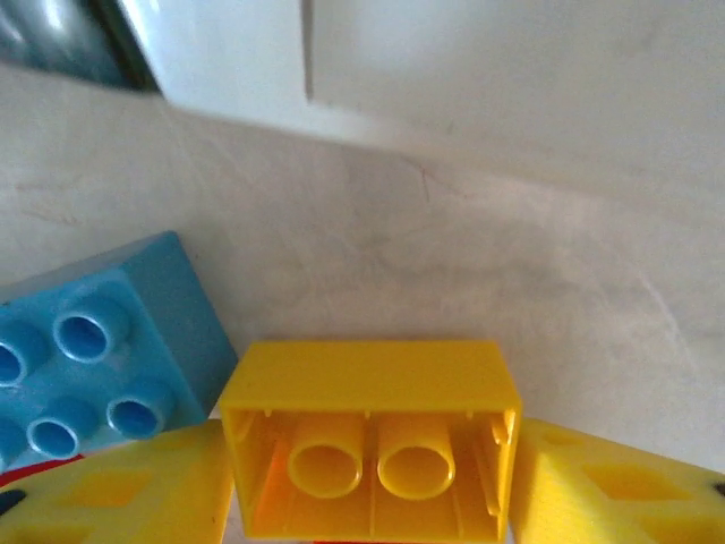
the point at (682, 193) distance from viewpoint (cm):
7.7
estimated 3D distance, the point at (332, 410) to the point at (437, 190) (cm):
4.2
camera depth of the point at (450, 156) (cm):
7.7
lens-to-point at (332, 410) distance (cm):
7.4
